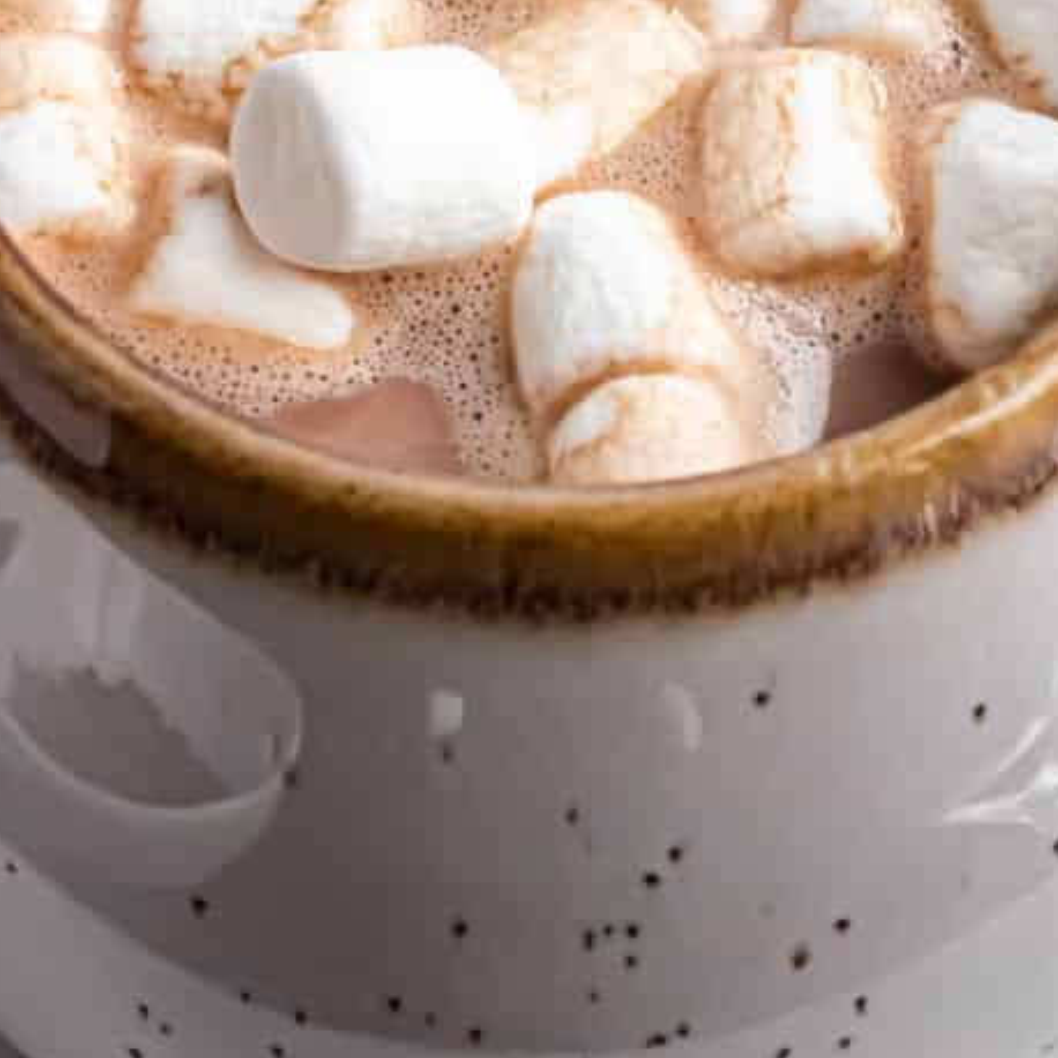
Report the depth value at the mini marshmallow @ (382, 160).
Options: 0.397 m | 0.220 m | 0.717 m
0.397 m

depth of the speckled ceramic mug @ (477, 673)
Options: 0.536 m | 0.272 m | 0.382 m | 0.194 m
0.382 m

What distance separates the brown glazed rim @ (548, 523) from the camera?
Options: 0.653 m | 0.219 m | 1.128 m | 0.378 m
0.378 m

